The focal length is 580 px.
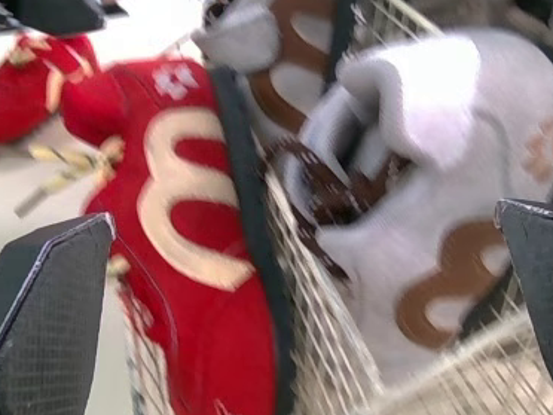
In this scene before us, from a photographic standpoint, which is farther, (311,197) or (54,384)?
(311,197)

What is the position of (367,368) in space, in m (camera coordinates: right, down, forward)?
(0.023, 0.040, 0.145)

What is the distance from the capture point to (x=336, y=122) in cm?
16.9

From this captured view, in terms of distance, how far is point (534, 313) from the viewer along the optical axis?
9.4 cm

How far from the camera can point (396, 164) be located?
0.152 m

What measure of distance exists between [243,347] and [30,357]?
13.5 centimetres

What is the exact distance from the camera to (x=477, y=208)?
14.7 cm

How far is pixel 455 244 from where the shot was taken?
15.3 cm

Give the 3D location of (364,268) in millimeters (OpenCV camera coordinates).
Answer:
(24, 16, 159)

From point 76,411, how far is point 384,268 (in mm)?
96

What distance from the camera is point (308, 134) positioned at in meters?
0.182

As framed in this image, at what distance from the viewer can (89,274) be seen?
92mm

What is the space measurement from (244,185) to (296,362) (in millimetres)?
66

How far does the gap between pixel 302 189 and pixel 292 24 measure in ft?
0.318

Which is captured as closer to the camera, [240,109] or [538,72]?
[538,72]

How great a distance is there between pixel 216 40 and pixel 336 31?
0.052 metres

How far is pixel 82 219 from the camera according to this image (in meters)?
0.095

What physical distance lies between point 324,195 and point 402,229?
28mm

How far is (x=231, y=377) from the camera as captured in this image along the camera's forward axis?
197 mm

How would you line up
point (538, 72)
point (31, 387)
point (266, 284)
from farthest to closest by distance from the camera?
point (266, 284), point (538, 72), point (31, 387)

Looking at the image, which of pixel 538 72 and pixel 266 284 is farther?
pixel 266 284

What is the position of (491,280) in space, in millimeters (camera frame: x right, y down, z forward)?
(58, 20, 159)

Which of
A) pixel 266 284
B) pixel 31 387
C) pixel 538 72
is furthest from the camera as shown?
pixel 266 284
